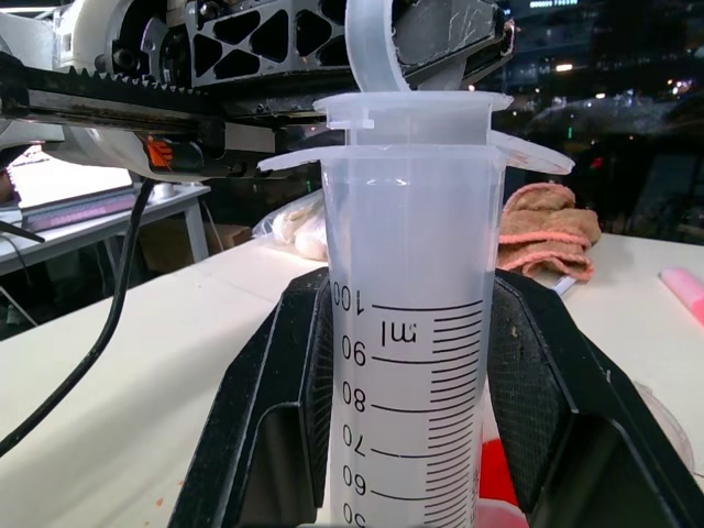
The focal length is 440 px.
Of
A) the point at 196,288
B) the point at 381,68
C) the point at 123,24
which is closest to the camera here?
the point at 381,68

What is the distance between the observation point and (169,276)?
2.192 ft

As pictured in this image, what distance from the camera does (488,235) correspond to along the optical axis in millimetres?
80

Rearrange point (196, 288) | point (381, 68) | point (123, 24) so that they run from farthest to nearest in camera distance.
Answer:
point (196, 288), point (123, 24), point (381, 68)

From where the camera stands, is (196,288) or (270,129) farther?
(196,288)

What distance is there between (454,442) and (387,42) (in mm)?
74

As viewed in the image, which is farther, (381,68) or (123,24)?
(123,24)

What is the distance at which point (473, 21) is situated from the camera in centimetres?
7.4

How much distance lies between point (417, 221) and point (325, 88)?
39 millimetres

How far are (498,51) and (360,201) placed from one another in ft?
0.130

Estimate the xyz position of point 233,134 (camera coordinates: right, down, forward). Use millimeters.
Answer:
(-30, -35, 116)

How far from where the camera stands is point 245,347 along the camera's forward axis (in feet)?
0.225

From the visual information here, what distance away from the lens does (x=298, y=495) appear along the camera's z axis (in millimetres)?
64

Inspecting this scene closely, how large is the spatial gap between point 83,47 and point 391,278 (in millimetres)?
110

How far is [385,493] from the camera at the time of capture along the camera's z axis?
8.7cm

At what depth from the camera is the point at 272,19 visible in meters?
0.091

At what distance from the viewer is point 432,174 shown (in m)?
0.072

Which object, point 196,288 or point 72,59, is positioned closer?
point 72,59

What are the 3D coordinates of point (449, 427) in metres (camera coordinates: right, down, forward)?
(0.020, 0.031, 0.083)

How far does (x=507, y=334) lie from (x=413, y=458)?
30 mm

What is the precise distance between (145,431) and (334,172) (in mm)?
357

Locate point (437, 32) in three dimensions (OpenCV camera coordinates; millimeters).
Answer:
(16, -40, 75)

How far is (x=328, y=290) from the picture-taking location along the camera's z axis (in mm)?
85
